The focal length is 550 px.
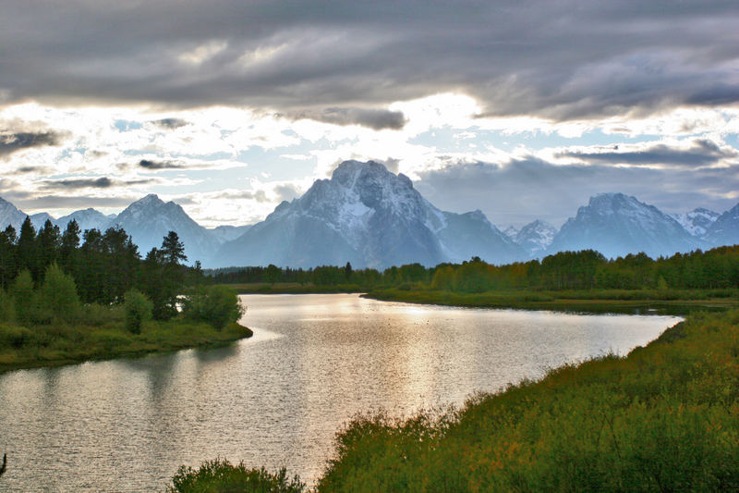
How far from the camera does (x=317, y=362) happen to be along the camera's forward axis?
214 feet

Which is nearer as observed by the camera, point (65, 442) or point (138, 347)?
point (65, 442)

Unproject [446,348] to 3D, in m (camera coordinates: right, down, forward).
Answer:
(10.48, 13.80, 75.12)

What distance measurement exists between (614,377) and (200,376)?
4075 cm

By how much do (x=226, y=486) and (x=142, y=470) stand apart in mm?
11108

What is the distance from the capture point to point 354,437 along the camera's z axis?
83.9 feet

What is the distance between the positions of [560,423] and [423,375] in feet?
112

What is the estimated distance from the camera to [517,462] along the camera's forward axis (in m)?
16.3

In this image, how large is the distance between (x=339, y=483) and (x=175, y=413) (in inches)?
943

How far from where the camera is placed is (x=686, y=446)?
590 inches

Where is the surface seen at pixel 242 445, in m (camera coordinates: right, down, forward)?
(-7.51, 11.75, 32.72)

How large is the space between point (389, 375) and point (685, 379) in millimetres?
30732

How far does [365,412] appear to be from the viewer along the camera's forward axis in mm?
39812

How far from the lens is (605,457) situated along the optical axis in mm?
15109

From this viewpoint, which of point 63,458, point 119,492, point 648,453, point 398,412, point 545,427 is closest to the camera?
point 648,453

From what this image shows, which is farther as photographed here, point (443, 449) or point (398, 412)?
point (398, 412)

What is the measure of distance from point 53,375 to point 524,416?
5256cm

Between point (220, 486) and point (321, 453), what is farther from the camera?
point (321, 453)

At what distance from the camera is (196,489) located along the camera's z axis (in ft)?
67.0

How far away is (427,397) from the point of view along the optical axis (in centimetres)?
4419

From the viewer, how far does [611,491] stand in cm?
1434

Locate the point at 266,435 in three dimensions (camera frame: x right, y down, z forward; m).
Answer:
(-6.48, 11.86, 34.81)

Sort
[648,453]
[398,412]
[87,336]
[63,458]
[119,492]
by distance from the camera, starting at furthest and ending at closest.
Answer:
[87,336]
[398,412]
[63,458]
[119,492]
[648,453]
